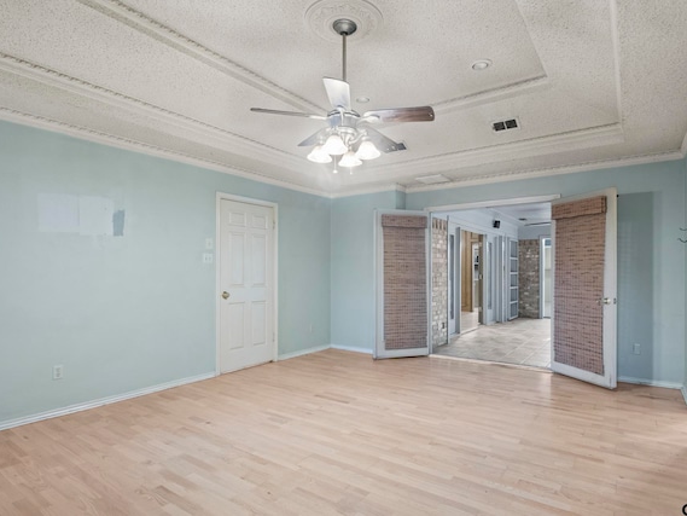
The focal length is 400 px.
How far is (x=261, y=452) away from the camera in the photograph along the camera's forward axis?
9.37ft

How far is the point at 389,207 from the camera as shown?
5992 millimetres

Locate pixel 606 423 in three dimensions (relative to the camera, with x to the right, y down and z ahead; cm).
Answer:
(217, 136, 320)

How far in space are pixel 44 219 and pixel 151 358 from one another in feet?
5.48

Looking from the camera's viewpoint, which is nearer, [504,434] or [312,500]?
[312,500]

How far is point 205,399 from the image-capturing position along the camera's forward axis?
13.3 feet

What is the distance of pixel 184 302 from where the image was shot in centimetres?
460

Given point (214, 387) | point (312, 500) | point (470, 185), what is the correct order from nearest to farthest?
point (312, 500) < point (214, 387) < point (470, 185)

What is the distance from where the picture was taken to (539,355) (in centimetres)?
577

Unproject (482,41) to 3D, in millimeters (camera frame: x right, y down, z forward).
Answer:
(885, -1374, 2500)

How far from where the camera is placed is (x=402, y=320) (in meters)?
5.74

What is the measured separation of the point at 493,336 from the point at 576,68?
5671 mm

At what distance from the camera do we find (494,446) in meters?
2.84

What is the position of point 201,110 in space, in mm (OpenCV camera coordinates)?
(-1258, -1306, 3593)

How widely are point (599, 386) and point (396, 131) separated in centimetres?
345

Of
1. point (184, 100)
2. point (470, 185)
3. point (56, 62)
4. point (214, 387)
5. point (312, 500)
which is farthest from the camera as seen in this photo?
point (470, 185)

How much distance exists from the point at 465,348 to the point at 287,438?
404 cm

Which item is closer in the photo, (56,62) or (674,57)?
(674,57)

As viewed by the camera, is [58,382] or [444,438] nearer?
[444,438]

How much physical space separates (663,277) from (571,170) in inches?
61.1

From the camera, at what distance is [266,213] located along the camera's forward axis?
221 inches

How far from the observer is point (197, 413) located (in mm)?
3640

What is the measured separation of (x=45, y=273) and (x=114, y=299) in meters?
0.61
